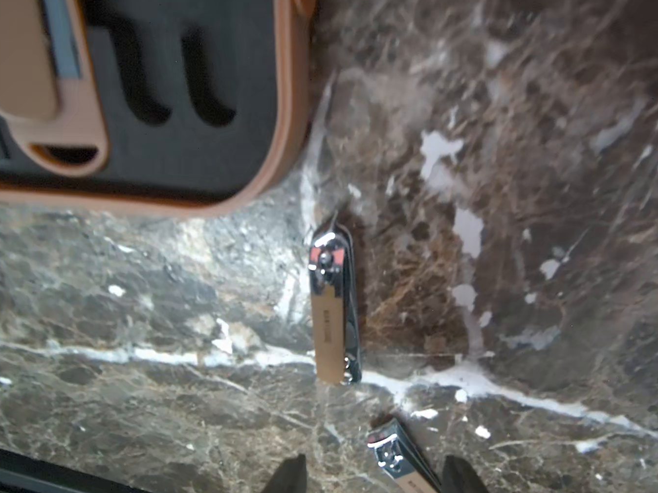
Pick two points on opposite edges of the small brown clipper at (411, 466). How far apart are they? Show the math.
True size ≈ 1.6 cm
Endpoints: (393, 478), (425, 458)
Size in pixels = √((425 - 393)² + (478 - 458)²) = 38 px
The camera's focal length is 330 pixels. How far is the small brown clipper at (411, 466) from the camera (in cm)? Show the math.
Depth = focal length × true size / size in pixels = 330 × 1.6 / 38 = 13.9 cm
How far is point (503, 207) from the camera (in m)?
0.098
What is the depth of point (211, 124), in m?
0.081
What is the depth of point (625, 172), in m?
0.092
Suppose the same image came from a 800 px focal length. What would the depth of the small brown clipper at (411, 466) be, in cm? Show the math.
Depth = focal length × true size / size in pixels = 800 × 1.6 / 38 = 33.7 cm
